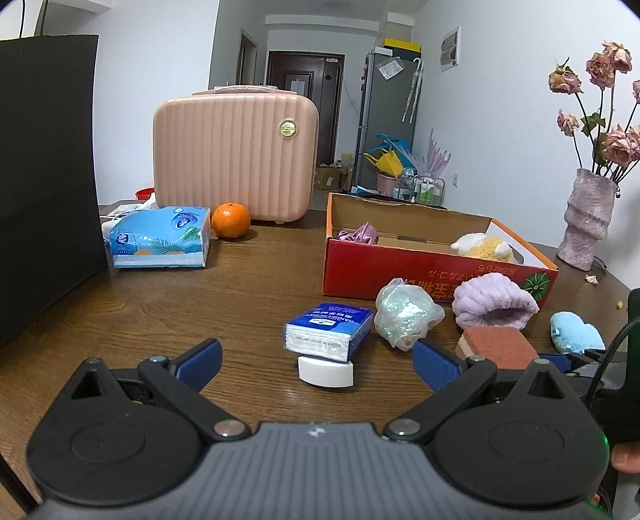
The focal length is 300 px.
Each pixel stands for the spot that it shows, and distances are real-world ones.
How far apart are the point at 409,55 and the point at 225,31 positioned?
185.9 cm

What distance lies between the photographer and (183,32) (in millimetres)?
1886

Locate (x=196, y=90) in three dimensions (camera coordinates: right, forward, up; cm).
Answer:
(-109.5, 218.1, 158.8)

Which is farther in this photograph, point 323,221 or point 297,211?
point 323,221

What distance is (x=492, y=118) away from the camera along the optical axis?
1278mm

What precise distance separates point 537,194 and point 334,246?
1.134 metres

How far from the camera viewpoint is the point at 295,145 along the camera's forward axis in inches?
18.34

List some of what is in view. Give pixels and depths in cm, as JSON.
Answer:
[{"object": "yellow plush", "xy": [482, 248], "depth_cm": 35.0}, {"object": "purple scrunchie", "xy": [360, 233], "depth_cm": 38.8}]

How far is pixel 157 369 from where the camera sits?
8.4 cm

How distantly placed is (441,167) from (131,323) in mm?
2234

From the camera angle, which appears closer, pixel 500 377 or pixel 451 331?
pixel 500 377

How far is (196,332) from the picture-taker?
26.6 centimetres

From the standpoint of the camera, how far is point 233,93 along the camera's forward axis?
17.72 inches

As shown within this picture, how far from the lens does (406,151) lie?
2.369 meters

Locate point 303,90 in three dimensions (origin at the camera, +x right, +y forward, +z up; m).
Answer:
(-0.234, 4.093, 2.765)

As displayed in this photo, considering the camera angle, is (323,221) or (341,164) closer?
(323,221)

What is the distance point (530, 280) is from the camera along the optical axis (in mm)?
319

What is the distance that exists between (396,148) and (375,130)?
0.470 meters
